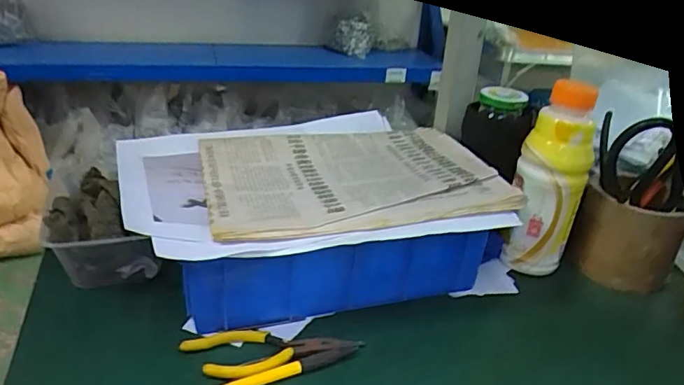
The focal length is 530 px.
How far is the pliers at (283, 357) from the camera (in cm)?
43.1
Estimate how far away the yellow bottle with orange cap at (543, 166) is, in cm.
53.2
